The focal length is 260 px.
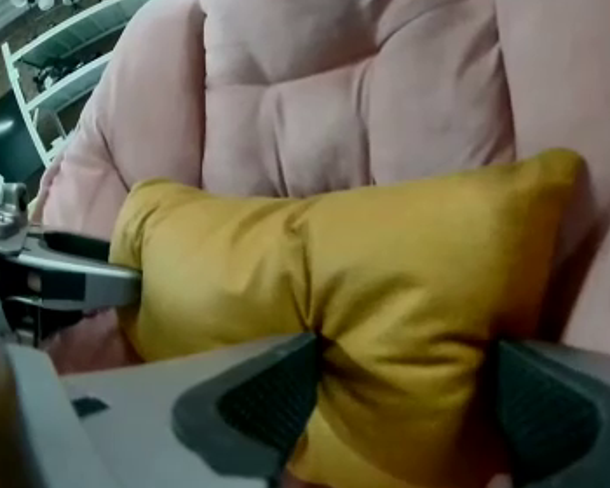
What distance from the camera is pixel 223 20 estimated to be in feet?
0.819

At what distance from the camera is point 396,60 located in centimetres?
16.3

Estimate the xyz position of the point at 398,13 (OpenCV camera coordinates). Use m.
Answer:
(0.058, -0.182, 0.151)

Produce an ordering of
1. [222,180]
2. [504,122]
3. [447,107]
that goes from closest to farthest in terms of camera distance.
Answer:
[504,122] < [447,107] < [222,180]

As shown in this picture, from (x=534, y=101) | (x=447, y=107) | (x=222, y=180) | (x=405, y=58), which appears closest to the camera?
(x=534, y=101)

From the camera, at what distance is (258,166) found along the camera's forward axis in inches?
10.64

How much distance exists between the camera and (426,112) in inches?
5.82

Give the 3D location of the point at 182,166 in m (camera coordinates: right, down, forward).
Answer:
(-0.152, -0.087, 0.321)

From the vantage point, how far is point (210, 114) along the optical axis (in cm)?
30.6

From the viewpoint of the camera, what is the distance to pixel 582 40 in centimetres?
4.4

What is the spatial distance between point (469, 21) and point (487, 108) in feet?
0.245

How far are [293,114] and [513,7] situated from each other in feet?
0.670

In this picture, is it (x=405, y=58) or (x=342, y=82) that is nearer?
(x=405, y=58)

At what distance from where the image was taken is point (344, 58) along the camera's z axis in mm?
206

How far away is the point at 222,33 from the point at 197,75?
72 mm

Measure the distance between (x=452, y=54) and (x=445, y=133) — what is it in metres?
0.061

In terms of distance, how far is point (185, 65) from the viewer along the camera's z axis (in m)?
0.306

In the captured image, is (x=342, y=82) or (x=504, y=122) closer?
(x=504, y=122)

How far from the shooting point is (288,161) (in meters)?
0.249

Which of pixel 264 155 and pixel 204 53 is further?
pixel 204 53

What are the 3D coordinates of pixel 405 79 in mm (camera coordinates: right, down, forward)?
(65, -120, 158)

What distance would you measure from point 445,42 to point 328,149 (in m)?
0.126

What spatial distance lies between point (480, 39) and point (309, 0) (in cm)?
15.8
